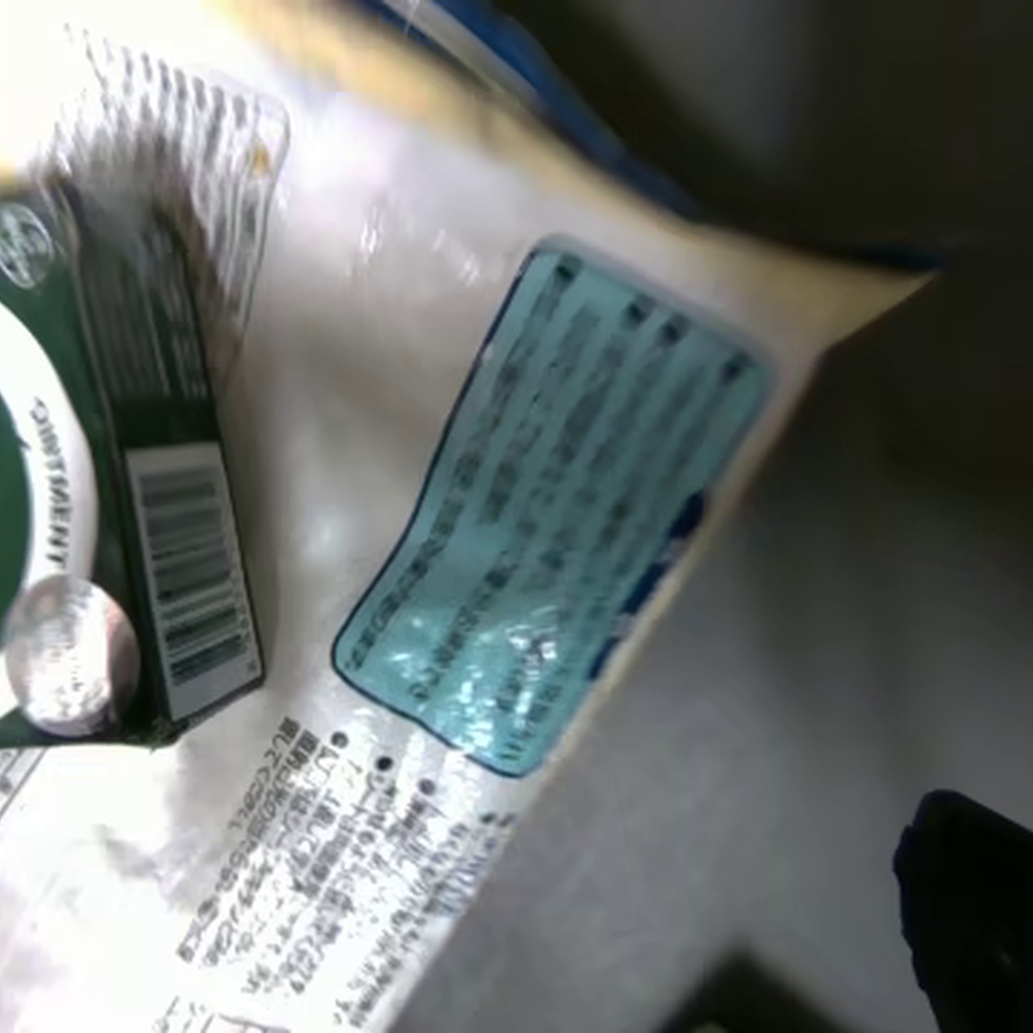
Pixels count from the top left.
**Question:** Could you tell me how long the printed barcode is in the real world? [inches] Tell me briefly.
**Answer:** The longest side of the printed barcode is approximately 1.2in.

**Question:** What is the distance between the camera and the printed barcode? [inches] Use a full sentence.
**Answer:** As far as I can tell, the printed barcode is 4.4in from the camera.

